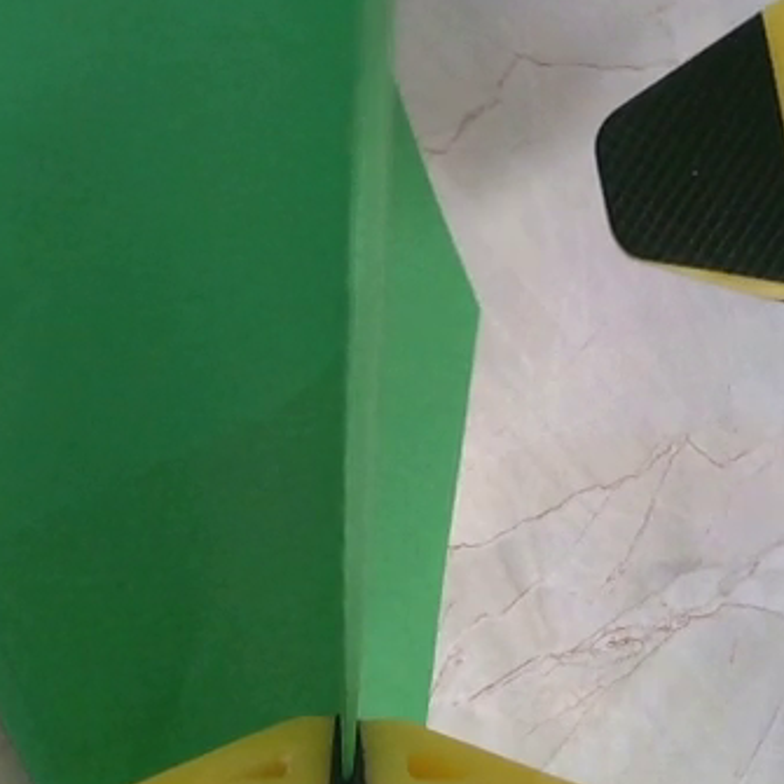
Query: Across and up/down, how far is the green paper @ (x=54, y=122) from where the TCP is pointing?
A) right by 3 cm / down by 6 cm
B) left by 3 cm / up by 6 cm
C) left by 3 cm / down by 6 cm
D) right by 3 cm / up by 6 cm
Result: B)
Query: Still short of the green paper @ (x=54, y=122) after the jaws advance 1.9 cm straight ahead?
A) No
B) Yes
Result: B)
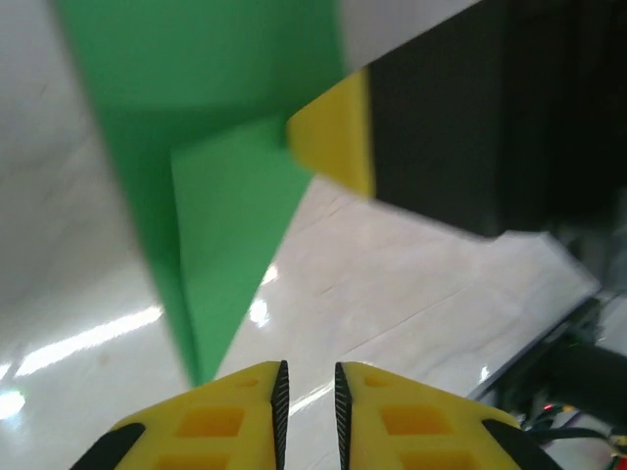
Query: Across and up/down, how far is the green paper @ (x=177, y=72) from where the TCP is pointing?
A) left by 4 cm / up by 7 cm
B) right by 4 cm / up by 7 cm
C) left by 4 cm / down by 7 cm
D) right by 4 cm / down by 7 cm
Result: A)
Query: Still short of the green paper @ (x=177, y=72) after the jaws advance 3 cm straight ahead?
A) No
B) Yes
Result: B)
